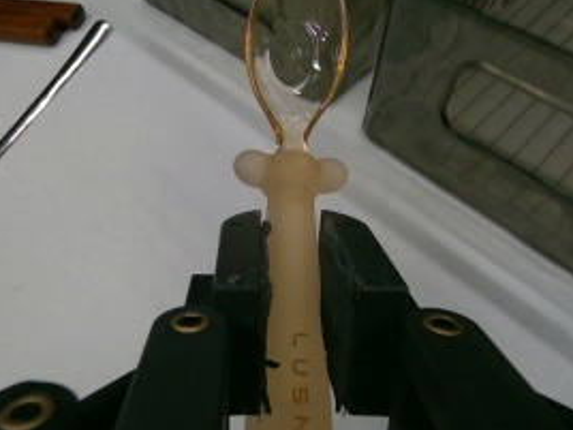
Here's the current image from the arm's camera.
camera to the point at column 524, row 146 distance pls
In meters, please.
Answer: approximately 0.214 meters
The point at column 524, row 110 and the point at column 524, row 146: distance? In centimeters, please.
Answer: approximately 2.3 centimeters
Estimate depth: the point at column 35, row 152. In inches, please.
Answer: approximately 8.5 inches
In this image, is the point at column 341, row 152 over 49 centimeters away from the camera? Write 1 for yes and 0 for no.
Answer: 0
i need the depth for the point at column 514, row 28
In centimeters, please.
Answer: approximately 14.2 centimeters
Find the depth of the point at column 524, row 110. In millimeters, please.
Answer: approximately 226 millimeters
